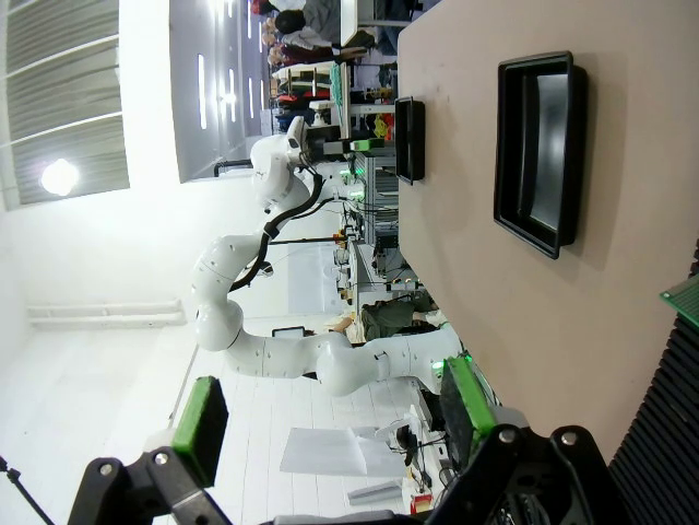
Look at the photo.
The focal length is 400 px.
(1) Camera distance of the spot at column 504, row 349 (metres)?
Solution: 0.51 m.
(2) Camera distance of the spot at column 54, row 264 (metres)?
Solution: 3.98 m.
(3) Camera distance of the spot at column 63, row 448 (metres)?
Solution: 2.42 m.
(4) Camera distance of the spot at column 223, row 135 (metres)?
Solution: 5.60 m.
(5) Camera distance of the spot at column 341, row 142 (metres)?
Solution: 0.88 m.
(6) Camera distance of the spot at column 229, row 189 (metres)?
Solution: 4.19 m.
(7) How far does the camera sit from the spot at column 78, row 213 (metres)?
Solution: 3.87 m.
(8) If I drew a straight line from the spot at column 223, row 135 to the spot at column 54, row 264, how long would it be (metres)?
Solution: 3.13 m.
